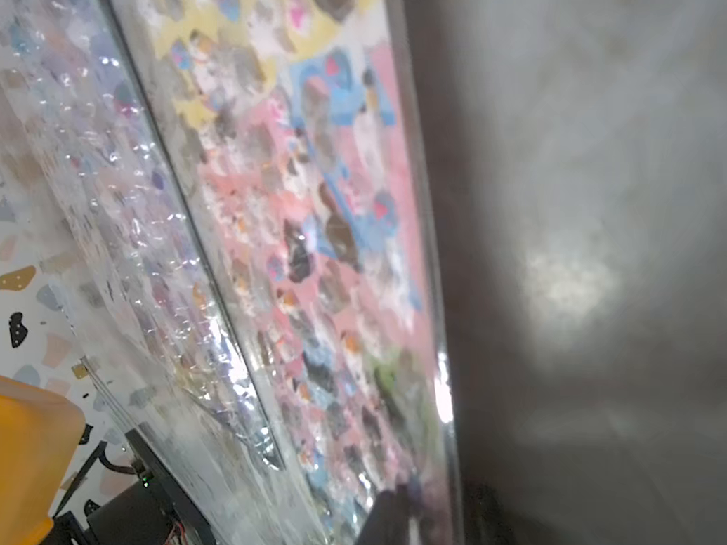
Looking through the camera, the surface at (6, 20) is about 23.6 cm away.
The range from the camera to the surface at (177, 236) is 17.4 cm.
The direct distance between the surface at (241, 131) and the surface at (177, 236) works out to 8.0 cm.
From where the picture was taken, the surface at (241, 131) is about 10.4 cm away.
